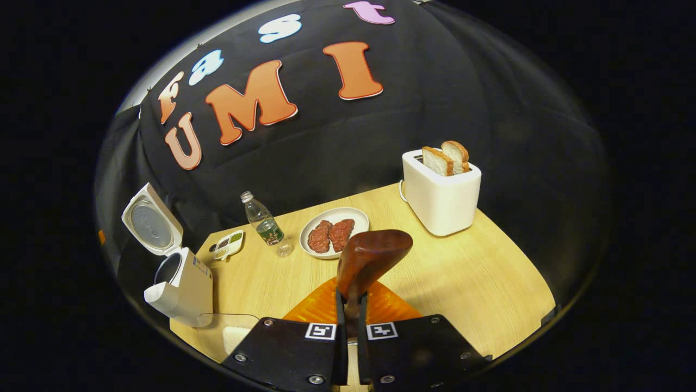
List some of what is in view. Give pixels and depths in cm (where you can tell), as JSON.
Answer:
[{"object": "plastic bottle", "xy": [265, 226], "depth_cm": 39.4}, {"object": "white toaster", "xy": [441, 196], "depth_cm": 29.7}, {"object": "wooden spoon", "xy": [373, 256], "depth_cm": 7.5}, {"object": "clear container", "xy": [225, 332]}, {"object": "wooden table", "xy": [468, 271], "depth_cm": 24.9}, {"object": "open rice cooker", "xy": [182, 286]}]

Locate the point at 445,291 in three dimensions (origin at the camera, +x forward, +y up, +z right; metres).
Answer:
(0.235, -0.185, 0.171)

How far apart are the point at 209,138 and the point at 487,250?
101.5cm

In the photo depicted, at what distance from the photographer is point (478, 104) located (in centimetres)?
49.9

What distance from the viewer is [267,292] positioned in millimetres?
337

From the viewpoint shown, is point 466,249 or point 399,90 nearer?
point 466,249

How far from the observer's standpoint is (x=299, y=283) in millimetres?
346

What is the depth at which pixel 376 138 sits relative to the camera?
608 millimetres

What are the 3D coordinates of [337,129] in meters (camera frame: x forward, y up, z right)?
(0.580, 0.288, -0.043)

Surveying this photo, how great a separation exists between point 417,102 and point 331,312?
28.35 inches

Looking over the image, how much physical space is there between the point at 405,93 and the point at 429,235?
56.2 cm

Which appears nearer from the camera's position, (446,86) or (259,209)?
(259,209)

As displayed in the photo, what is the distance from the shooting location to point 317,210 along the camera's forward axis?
637 mm

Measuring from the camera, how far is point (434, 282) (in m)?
0.261

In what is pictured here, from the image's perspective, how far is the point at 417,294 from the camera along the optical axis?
0.827 feet

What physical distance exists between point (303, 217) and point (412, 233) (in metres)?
0.394

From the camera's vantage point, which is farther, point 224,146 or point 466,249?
point 224,146

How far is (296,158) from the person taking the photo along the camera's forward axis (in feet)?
2.067
